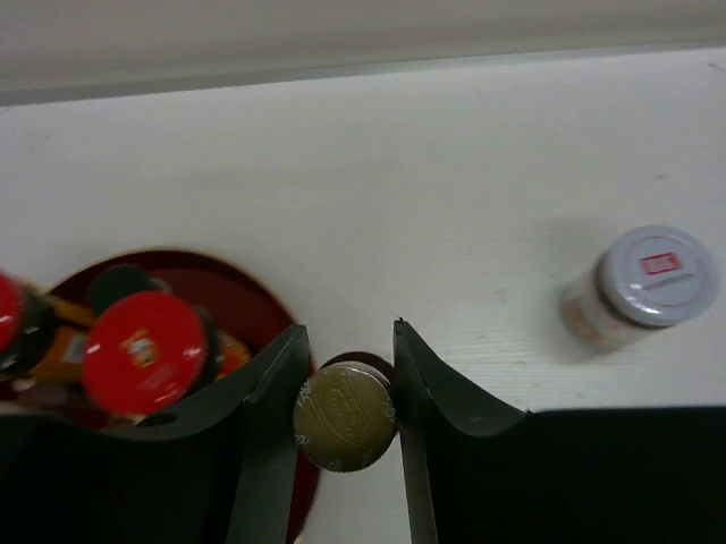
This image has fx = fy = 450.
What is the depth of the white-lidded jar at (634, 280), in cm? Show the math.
Real span ≈ 6.1 cm
Edge pixels: (617, 239), (655, 331)
Span in the image = √((655 − 617)² + (331 − 239)²) = 100 px
Depth = focal length × real span / span in the image = 450 × 6.1 / 100 = 27.4 cm
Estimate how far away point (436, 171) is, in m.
0.411
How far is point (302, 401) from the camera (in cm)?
11.4
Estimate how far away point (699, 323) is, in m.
0.341
